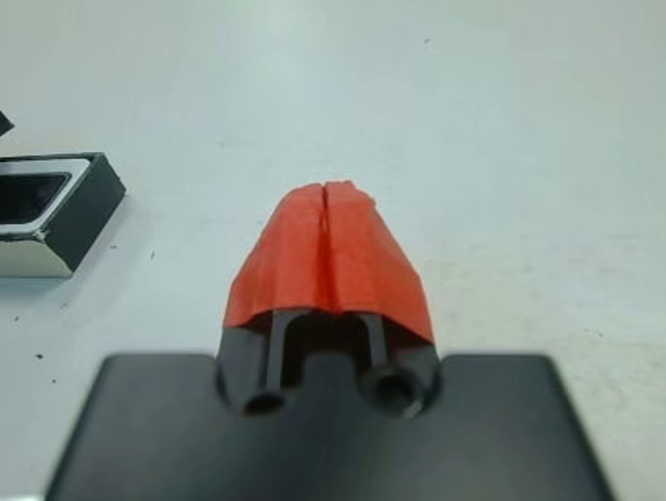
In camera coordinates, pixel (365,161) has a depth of 7.6 inches.
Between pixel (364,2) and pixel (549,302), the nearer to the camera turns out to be pixel (549,302).
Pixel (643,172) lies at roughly 6.4 inches from the camera.
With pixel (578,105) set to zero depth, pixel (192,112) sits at 2.2 inches.
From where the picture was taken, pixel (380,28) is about 11.2 inches away.
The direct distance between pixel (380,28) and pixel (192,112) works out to 4.8 inches.
